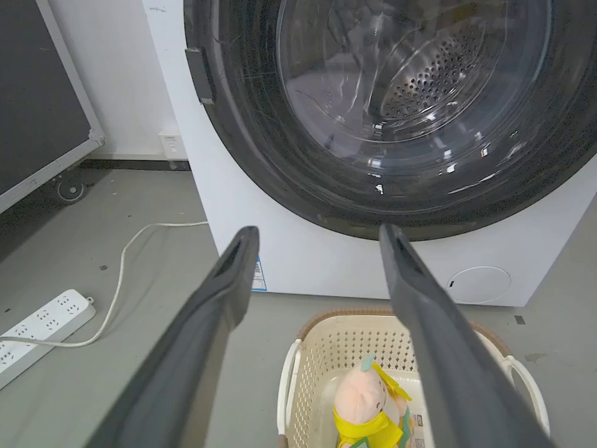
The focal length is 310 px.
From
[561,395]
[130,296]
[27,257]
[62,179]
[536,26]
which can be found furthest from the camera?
[62,179]

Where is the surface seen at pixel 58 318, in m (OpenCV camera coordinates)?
(-0.499, 0.198, 0.662)

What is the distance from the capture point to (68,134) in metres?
0.963

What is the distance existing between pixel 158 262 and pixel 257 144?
0.549 m

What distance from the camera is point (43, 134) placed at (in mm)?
890

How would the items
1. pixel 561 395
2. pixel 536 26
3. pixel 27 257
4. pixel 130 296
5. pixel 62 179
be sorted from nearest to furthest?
pixel 536 26
pixel 561 395
pixel 130 296
pixel 27 257
pixel 62 179

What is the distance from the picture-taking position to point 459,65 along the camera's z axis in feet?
1.178

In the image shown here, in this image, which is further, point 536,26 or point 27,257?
point 27,257

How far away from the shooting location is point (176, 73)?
0.386m

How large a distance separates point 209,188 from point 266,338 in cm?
30.9

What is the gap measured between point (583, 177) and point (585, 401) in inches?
14.90

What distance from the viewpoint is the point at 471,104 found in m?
0.384

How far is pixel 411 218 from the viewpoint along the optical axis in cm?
40.8

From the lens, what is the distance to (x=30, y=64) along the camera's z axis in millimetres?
821

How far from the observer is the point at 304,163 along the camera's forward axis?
416mm

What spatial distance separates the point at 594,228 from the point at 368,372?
82.9 centimetres

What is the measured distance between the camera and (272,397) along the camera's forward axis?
51.4 cm

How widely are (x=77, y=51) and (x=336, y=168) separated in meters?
1.015

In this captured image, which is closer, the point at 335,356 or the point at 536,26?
the point at 536,26

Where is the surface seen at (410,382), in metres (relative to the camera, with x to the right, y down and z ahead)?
(0.188, 0.269, 0.497)

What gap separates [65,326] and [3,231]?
600 millimetres

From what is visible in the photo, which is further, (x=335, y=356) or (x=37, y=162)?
(x=37, y=162)

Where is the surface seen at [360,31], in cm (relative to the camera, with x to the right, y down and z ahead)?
(7.6, -23.8, 35.8)
